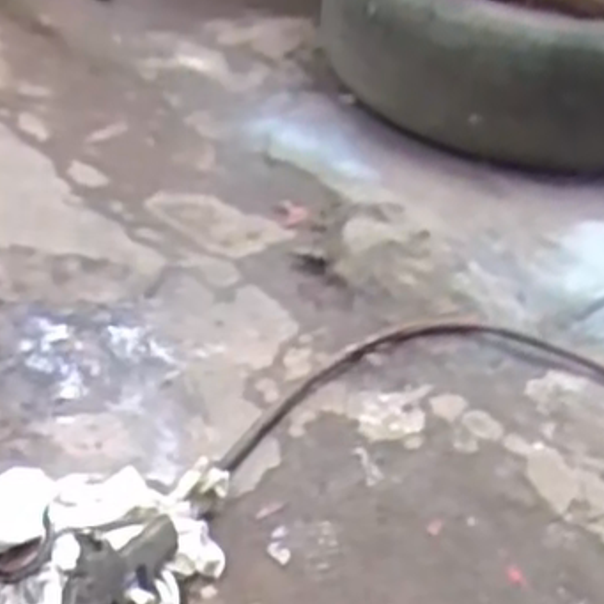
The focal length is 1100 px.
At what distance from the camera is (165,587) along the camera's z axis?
0.858m

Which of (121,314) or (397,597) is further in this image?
(121,314)

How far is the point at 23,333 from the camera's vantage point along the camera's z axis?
1.107m

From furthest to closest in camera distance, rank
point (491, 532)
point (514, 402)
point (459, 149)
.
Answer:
1. point (459, 149)
2. point (514, 402)
3. point (491, 532)

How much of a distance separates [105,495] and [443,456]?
308mm

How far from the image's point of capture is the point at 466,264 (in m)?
1.215

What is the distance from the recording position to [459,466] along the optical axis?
99.9 centimetres

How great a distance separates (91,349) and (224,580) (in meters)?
0.311

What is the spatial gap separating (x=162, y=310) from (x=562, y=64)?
582 mm

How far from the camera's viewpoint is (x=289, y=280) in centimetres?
120.8

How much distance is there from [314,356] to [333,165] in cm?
38.4

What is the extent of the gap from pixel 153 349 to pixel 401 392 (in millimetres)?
251

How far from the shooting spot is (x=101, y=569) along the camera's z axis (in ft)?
2.617

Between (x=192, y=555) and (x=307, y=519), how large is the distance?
0.411 ft

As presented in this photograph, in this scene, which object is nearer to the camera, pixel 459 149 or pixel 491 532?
pixel 491 532

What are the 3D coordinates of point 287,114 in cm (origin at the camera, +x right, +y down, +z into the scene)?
(-1.8, -24.7, 148.9)

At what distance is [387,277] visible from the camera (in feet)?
3.874

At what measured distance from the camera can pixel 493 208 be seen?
4.423 feet

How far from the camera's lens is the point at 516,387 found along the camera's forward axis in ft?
3.569

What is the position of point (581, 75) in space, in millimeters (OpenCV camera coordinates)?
(339, -273, 1354)

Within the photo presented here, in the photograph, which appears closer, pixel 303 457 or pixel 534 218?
pixel 303 457

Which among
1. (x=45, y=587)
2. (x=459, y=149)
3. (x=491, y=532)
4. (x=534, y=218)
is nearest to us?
(x=45, y=587)

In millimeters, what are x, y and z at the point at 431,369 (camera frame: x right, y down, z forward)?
(128, 67, 1091)
